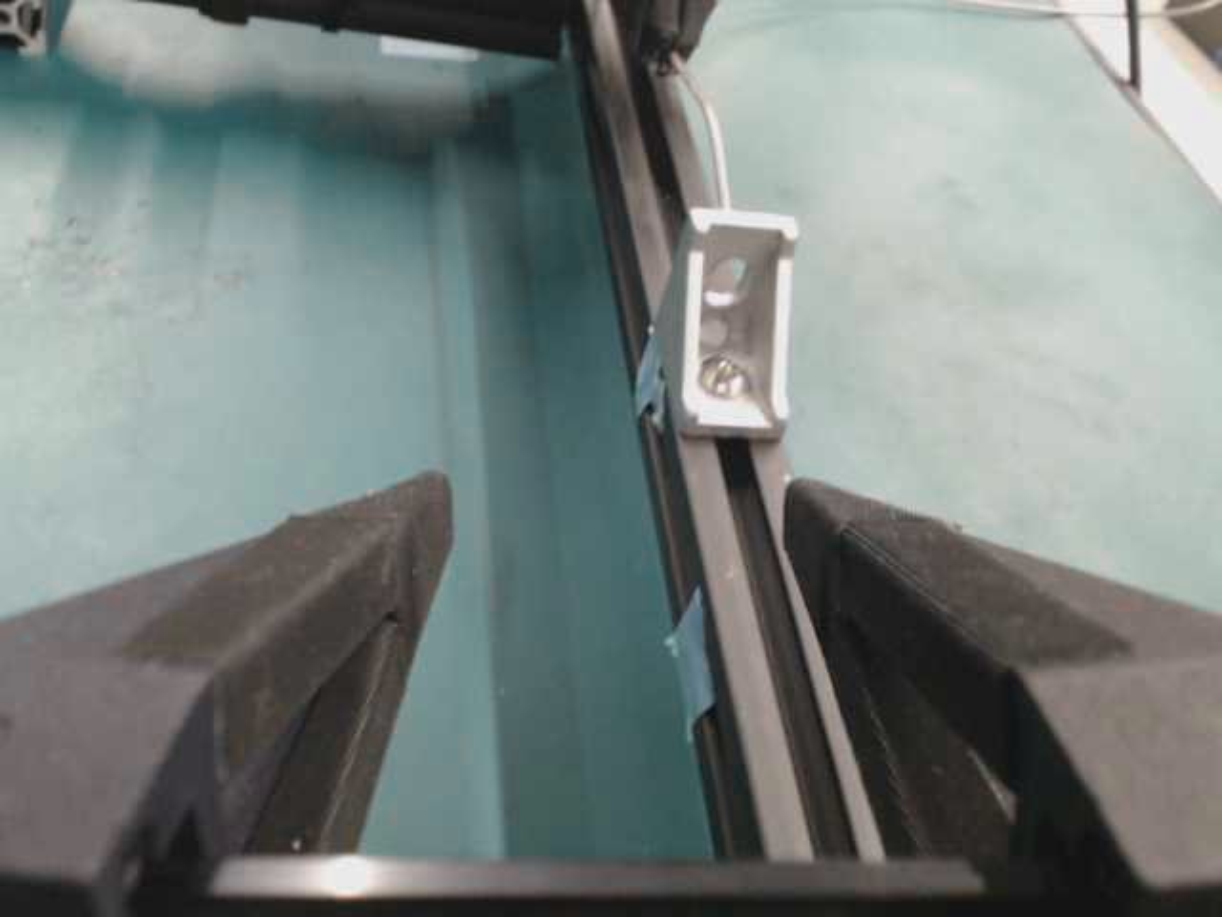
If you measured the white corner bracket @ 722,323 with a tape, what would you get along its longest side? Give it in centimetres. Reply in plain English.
At full length, the white corner bracket @ 722,323 measures close to 3.8 centimetres.

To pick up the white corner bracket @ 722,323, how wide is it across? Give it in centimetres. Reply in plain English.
The real width of the white corner bracket @ 722,323 is roughly 2.3 centimetres.

